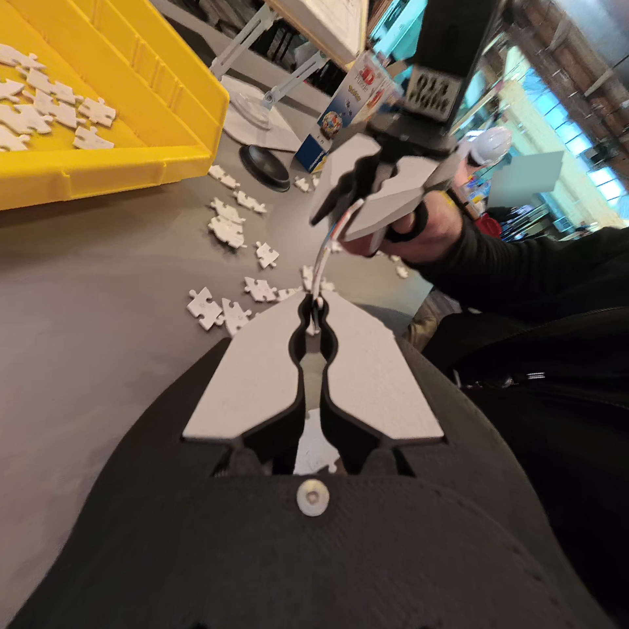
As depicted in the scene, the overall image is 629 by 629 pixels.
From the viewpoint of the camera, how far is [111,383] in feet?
0.557

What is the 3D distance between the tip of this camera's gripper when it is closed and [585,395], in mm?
301

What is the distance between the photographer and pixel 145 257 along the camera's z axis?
0.737 ft

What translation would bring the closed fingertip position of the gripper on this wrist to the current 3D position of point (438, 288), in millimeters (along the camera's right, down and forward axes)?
(183, -28, 246)

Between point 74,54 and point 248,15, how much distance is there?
15.449ft

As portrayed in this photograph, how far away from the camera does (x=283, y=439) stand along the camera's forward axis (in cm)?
7.1

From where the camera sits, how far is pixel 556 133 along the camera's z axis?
15.550 feet

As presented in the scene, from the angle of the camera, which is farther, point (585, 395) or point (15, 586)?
point (585, 395)

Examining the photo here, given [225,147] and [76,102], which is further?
[225,147]

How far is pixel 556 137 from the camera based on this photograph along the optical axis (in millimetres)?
4746

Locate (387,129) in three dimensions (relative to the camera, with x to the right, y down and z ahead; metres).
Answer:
(0.057, -0.144, 0.205)

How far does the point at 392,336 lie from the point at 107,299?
20.4 centimetres

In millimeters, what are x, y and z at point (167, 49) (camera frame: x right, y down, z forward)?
(-130, -235, 234)

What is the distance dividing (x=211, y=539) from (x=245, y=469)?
0.044ft

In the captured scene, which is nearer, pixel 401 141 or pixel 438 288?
pixel 401 141

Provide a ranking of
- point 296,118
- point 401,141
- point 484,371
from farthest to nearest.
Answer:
1. point 296,118
2. point 484,371
3. point 401,141

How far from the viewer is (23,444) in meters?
0.136

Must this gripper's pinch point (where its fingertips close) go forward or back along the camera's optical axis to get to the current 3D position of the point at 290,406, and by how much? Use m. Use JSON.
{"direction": "back", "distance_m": 0.073}

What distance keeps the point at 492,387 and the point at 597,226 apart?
21.627 ft

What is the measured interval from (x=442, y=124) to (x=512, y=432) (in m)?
0.312

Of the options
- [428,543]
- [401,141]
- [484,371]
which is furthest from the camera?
[484,371]

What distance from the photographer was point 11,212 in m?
0.179

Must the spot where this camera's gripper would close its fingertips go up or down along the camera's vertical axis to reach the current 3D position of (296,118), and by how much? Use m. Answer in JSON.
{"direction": "up", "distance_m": 0.466}

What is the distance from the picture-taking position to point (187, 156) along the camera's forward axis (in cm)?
24.0

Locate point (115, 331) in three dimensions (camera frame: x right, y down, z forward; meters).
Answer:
(-0.139, 0.012, 0.185)

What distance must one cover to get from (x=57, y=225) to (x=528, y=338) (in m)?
0.456

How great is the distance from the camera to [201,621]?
36mm
